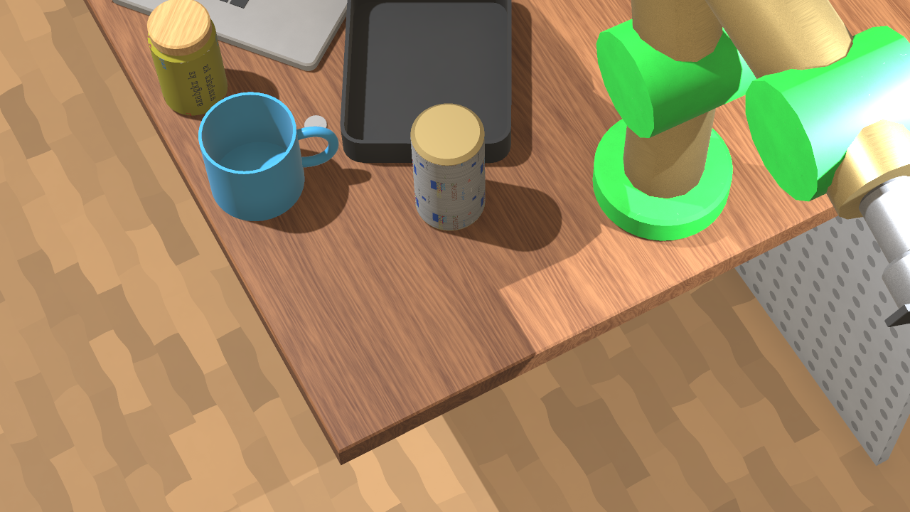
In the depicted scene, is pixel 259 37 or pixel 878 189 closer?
pixel 878 189

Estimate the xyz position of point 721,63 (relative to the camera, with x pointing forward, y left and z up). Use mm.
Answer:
(1506, -222, 160)

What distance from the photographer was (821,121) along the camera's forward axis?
4.268 ft

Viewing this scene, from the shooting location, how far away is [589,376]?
2583 millimetres

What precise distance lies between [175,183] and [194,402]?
37.2cm

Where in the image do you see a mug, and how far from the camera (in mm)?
[256, 145], 1744 mm

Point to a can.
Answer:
(448, 166)

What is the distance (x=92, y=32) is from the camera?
2.902 metres

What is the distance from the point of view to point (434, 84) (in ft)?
5.829

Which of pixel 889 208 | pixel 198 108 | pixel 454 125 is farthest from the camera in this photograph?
pixel 198 108

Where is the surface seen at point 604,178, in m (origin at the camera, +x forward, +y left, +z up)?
(1.682, -0.139, 0.072)

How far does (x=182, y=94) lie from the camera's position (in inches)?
68.15

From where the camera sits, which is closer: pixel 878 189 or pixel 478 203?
pixel 878 189

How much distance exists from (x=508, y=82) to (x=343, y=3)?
0.202 metres

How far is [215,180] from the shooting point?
1668 millimetres

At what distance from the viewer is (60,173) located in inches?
109.07

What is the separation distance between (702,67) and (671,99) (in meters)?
0.037

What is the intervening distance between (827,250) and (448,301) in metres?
0.839

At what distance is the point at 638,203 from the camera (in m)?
1.667
